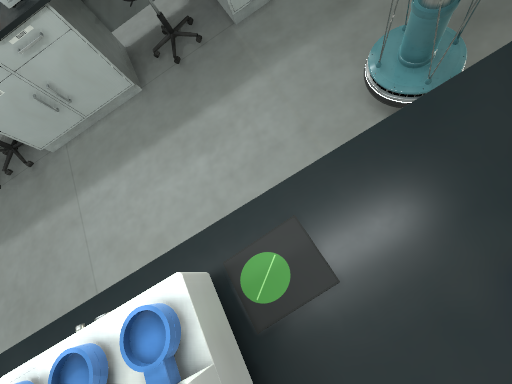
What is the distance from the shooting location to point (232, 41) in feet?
6.863

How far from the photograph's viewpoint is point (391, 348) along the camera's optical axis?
20.61 inches

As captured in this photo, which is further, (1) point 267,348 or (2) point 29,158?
(2) point 29,158

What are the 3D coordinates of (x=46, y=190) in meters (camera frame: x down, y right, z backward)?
(-0.013, -1.815, -2.217)

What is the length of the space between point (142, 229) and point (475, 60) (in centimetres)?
233.9

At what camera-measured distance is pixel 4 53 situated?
1.577 meters

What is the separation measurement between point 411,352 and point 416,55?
1292 millimetres

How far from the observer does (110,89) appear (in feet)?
6.761

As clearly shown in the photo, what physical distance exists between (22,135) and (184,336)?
243.8 cm

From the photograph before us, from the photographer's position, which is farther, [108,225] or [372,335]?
[108,225]

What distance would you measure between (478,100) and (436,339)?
55.1 cm

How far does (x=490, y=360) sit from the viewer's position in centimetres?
47.6

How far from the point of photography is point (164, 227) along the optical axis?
1.763m

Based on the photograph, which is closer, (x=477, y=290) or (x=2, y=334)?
(x=477, y=290)

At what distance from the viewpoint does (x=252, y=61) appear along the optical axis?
1.968m

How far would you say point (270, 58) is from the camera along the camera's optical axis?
6.318ft

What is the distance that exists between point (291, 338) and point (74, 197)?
219.8 centimetres

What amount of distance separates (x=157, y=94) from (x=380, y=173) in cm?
206.5

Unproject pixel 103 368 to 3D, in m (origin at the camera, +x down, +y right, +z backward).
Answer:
(0.333, -0.287, -0.482)

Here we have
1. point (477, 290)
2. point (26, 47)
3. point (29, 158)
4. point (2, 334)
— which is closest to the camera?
point (477, 290)

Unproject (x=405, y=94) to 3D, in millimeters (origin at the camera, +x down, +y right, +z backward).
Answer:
(-500, 767, -1313)

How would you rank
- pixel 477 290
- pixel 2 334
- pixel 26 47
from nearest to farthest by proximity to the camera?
pixel 477 290
pixel 26 47
pixel 2 334

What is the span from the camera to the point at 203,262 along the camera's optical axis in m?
0.696
